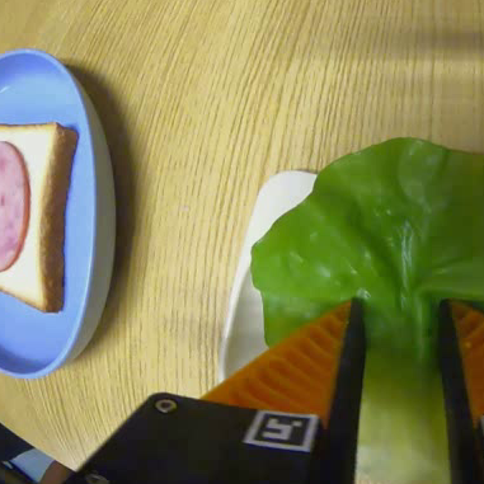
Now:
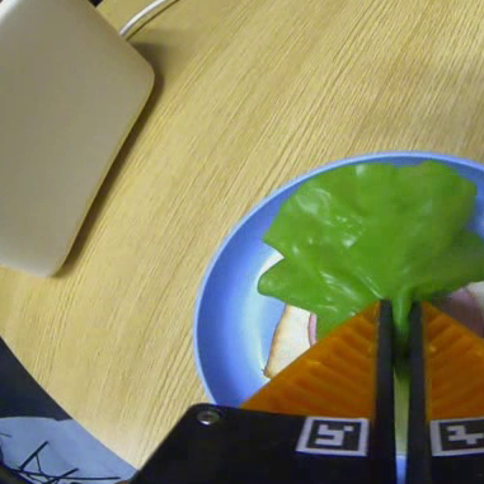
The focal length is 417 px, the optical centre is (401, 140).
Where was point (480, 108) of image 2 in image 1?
[83, 13]
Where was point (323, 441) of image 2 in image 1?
on the gripper
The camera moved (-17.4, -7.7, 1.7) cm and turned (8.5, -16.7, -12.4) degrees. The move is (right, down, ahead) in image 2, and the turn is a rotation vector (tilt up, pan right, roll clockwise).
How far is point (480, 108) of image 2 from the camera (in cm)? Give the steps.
In image 1: (83, 13)
Lens distortion: too large to triangulate
Estimated depth ~ 26.0 cm
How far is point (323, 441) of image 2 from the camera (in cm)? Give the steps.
In image 1: it moves with the camera, so can't triangulate
Estimated depth ~ 5.8 cm
